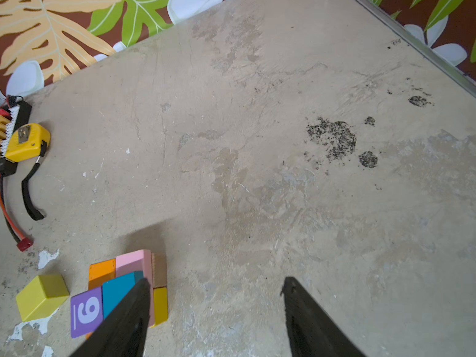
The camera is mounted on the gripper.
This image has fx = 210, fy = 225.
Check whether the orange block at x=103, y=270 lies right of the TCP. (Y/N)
N.
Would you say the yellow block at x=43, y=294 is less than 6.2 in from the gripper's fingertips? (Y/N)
N.
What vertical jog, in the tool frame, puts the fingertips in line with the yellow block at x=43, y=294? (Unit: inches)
4.6 down
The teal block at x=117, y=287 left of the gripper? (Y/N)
Y.
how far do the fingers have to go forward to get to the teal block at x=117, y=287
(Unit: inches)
2.1
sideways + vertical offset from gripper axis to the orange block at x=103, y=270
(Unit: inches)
4.2 left and 3.2 down
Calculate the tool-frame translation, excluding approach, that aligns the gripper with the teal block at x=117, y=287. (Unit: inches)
3.2 left and 2.8 down
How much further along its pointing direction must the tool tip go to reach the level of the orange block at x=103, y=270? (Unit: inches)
3.0
